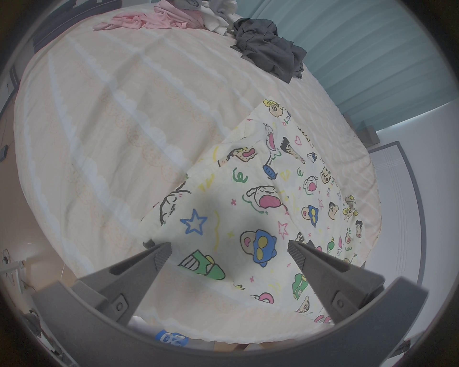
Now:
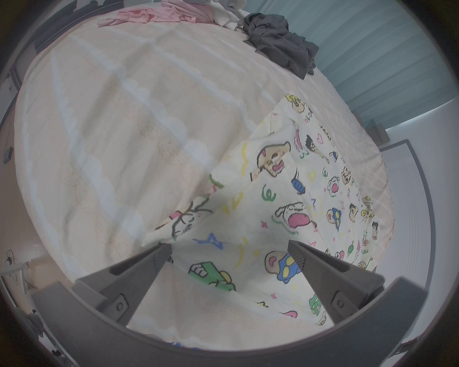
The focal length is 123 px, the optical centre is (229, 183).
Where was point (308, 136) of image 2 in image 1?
[284, 138]
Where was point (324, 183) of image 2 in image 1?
[299, 182]
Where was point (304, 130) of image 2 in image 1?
[281, 133]
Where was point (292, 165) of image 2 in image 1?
[262, 165]
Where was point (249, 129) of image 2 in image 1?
[223, 134]
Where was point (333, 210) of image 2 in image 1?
[309, 207]
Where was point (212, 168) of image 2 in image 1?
[188, 168]
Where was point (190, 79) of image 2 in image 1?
[172, 91]
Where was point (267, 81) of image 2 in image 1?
[247, 87]
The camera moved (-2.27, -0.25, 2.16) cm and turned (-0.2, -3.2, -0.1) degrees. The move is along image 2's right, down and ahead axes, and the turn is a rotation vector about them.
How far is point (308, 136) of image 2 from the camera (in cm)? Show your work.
Match in image 1: (284, 138)
Lens distortion: too large to triangulate
Depth ≈ 18.3 cm
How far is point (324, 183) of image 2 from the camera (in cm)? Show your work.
Match in image 1: (299, 182)
Lens distortion: too large to triangulate
Depth ≈ 17.8 cm
